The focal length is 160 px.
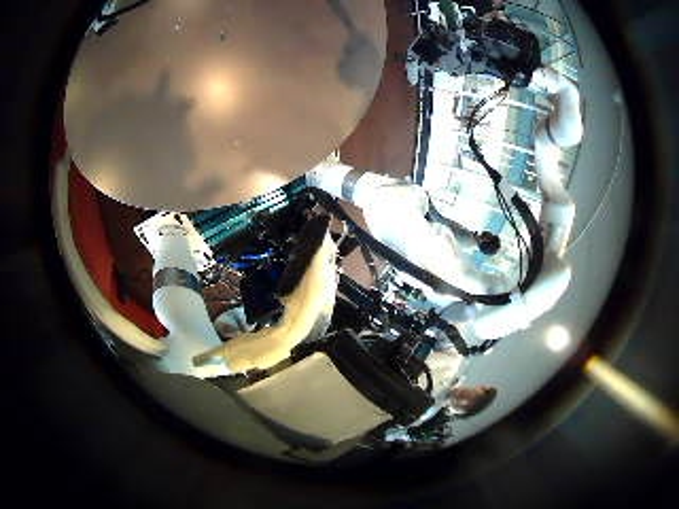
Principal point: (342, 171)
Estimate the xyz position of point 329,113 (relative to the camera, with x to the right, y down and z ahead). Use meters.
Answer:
(-0.029, -0.142, 0.374)

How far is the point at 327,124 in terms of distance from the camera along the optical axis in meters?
0.38

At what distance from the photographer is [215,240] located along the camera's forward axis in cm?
30.0

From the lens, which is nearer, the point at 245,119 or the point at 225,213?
the point at 245,119

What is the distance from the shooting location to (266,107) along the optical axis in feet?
0.87

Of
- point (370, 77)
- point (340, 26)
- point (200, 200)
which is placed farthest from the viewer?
point (370, 77)

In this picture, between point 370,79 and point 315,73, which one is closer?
point 315,73

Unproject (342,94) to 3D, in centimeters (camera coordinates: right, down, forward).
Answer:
(0.1, -19.8, 38.4)

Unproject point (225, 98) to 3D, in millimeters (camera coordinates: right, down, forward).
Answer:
(-189, -120, 210)

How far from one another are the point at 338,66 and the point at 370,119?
1.43 m

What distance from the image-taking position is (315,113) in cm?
34.5

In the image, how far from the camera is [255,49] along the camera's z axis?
0.705 feet

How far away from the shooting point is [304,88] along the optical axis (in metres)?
0.31

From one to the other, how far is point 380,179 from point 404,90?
90.72 inches

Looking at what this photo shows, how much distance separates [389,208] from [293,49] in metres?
0.36

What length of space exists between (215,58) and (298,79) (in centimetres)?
16.4

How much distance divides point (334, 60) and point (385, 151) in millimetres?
1876

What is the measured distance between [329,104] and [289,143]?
5.37 inches

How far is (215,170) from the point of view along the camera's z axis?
0.23m

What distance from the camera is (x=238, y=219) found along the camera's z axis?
1.112 feet

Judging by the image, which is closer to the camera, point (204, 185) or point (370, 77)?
point (204, 185)

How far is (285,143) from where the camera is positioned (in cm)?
31.4

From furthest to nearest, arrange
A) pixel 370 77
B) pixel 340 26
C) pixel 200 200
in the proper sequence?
1. pixel 370 77
2. pixel 340 26
3. pixel 200 200
